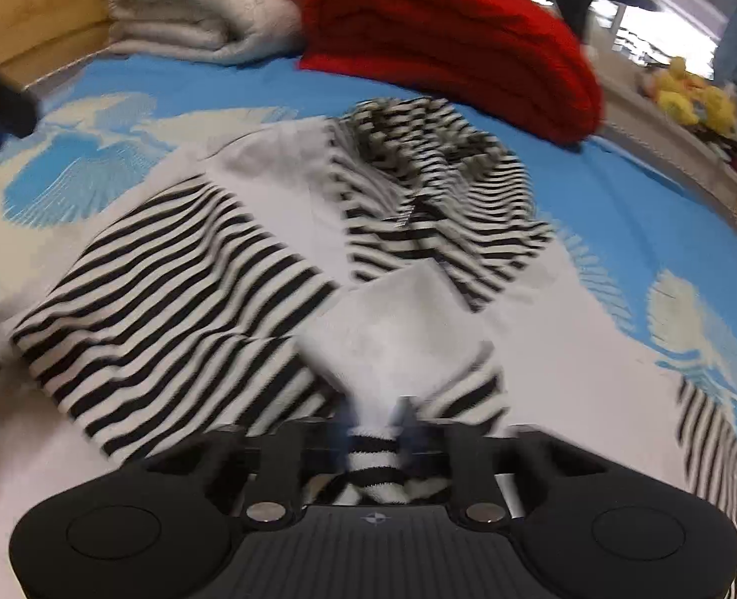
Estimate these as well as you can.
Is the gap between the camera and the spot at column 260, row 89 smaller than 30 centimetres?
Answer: No.
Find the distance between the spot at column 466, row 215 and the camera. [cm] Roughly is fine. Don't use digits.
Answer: Thirty-three centimetres.
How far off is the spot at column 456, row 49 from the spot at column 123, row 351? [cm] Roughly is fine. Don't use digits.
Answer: Sixty-two centimetres.
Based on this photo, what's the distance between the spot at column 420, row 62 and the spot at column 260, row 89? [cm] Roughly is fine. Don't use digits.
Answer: Twenty-eight centimetres.
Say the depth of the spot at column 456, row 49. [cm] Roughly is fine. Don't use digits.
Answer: Fifty-one centimetres.
